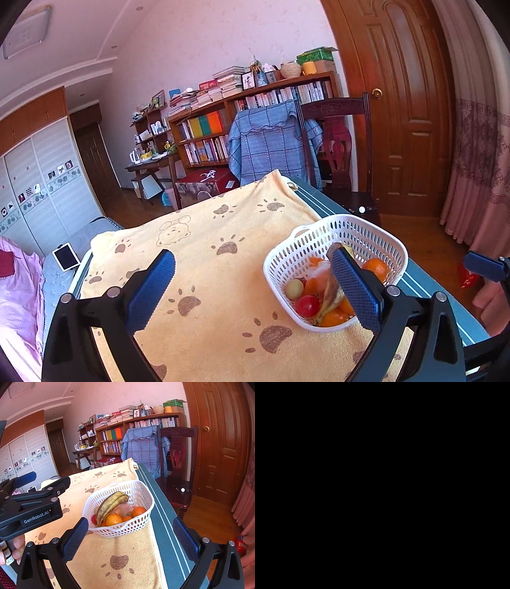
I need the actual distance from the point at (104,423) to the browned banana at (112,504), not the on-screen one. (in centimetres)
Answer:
approx. 181.6 cm
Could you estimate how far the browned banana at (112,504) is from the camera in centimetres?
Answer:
approx. 20.9 cm
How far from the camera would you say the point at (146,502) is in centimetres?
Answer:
approx. 26.4 cm
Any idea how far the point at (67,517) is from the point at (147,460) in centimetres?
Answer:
approx. 103.2 cm
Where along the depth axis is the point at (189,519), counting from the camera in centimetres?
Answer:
approx. 100.1 cm
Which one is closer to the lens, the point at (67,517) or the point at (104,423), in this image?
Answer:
the point at (67,517)
